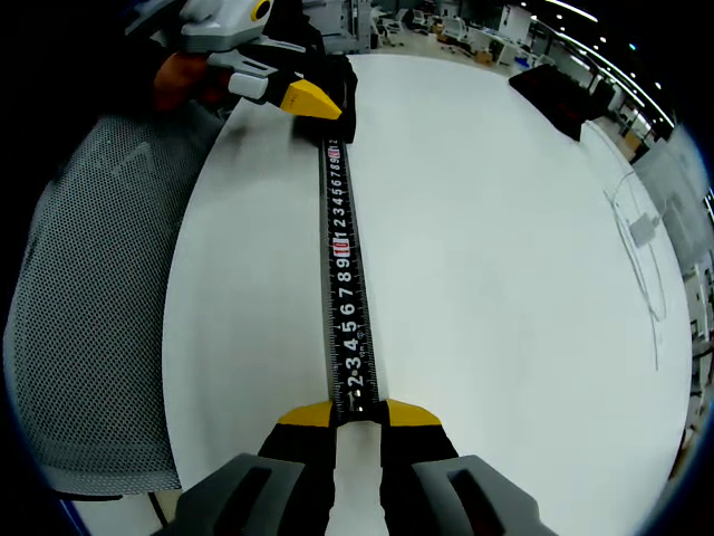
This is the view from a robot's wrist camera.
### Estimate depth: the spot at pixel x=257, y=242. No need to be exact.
157 millimeters

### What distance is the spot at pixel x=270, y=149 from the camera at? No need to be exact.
192 millimeters

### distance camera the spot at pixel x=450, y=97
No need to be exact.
223 millimeters

